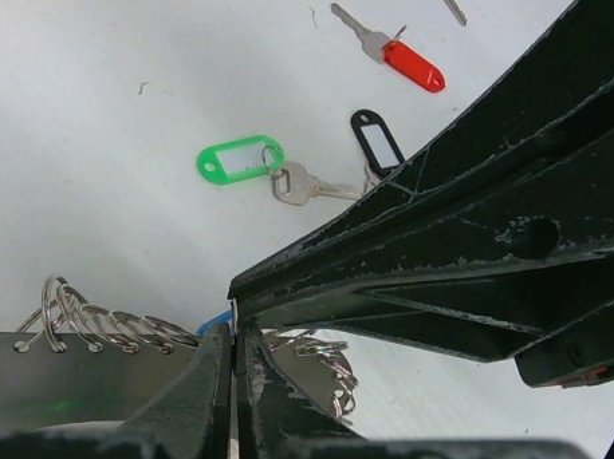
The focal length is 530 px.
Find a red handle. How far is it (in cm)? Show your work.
Location: (400, 56)
Edges: (385, 46), (443, 88)
Size in the image = sqrt((443 - 385)**2 + (88 - 46)**2) = 72 px
Real size ~ 4.9 cm
Distance = focal length * real size / size in the image = 530 * 4.9 / 72 = 36.1 cm
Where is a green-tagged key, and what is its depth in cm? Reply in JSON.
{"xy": [224, 163], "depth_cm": 26.5}
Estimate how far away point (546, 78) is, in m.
0.09
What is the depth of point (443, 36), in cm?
37.3
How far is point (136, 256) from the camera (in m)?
0.23
